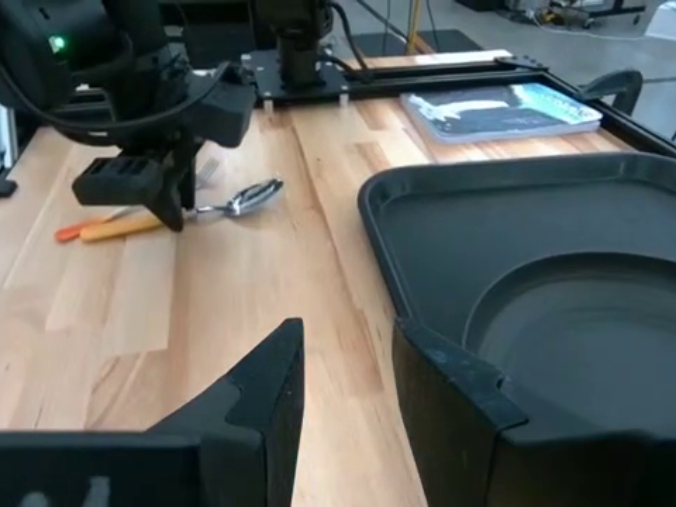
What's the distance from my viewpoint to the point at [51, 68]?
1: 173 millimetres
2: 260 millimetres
2
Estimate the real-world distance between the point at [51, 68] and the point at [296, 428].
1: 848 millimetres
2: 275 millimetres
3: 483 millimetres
2
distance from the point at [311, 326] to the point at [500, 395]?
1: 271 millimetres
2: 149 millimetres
1
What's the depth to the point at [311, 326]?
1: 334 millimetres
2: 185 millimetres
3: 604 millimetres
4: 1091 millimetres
1
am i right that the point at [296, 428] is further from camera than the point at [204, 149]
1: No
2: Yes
1
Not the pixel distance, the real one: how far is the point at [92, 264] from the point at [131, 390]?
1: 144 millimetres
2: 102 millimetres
1
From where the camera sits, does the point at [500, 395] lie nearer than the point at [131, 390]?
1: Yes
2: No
1
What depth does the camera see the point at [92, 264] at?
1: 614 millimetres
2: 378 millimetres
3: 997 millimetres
2
